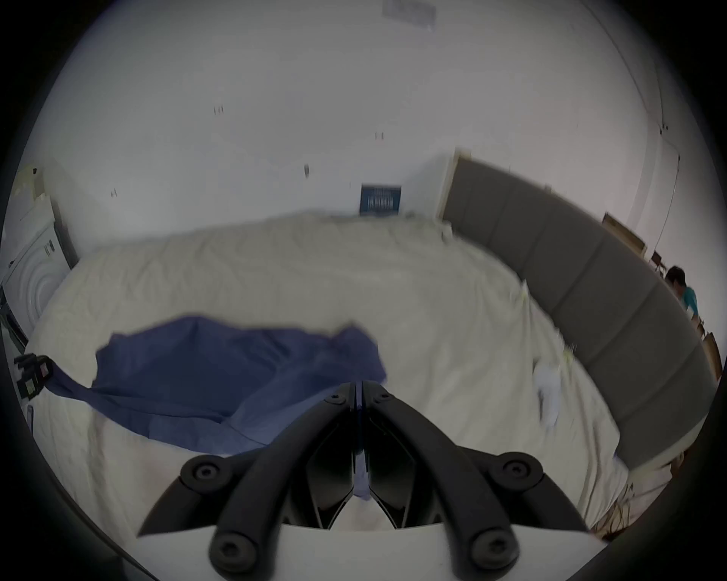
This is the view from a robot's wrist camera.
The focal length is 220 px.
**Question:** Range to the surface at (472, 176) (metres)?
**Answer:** 0.638 metres

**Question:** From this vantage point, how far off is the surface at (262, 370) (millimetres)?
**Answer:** 283 millimetres

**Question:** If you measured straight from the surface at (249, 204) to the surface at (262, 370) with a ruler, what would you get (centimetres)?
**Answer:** 72.3 centimetres

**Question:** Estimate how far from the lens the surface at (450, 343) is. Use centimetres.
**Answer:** 35.9 centimetres

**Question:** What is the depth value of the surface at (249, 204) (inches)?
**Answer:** 29.2 inches

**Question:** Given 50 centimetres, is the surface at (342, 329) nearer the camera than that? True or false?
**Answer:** true

